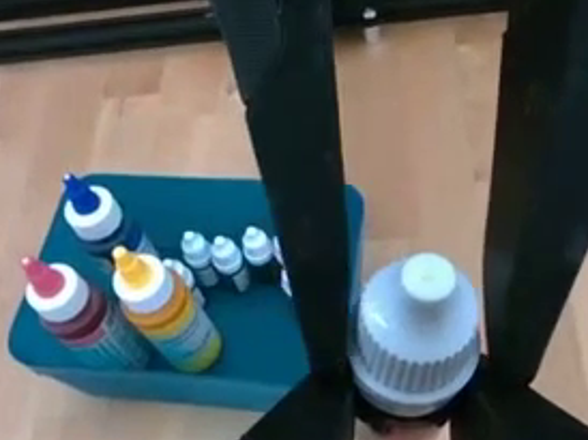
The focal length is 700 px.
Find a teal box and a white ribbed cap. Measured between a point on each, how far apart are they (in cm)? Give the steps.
Teal box: at (174, 204), depth ≈ 42.3 cm
White ribbed cap: at (413, 357), depth ≈ 8.3 cm
Offset across the image ≈ 12.1 cm
Depth offset = 42.3 - 8.3 = 34.0 cm
Total distance = sqrt(offset across the image^2 + depth offset^2) = sqrt(12.1^2 + 34.0^2) = 36.1 cm
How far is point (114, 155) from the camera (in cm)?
51.8
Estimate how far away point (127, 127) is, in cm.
53.0
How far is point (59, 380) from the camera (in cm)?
39.2
